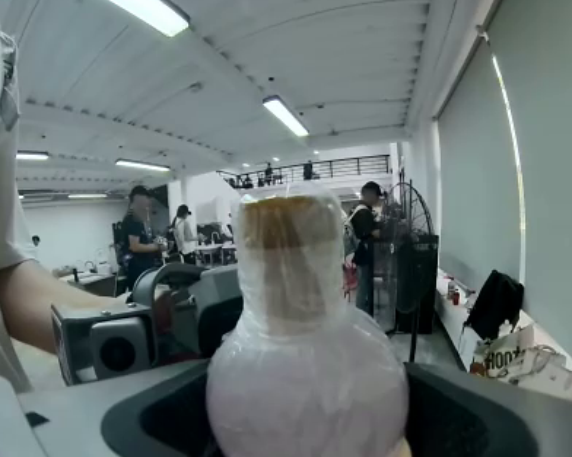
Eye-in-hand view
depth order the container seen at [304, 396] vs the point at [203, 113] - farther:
the point at [203, 113]
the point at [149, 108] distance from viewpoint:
8.9 ft
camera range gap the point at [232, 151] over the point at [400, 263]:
12.1 ft
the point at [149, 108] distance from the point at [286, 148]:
9.1 ft
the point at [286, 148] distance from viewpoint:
15.6 ft
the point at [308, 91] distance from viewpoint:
9.2 ft
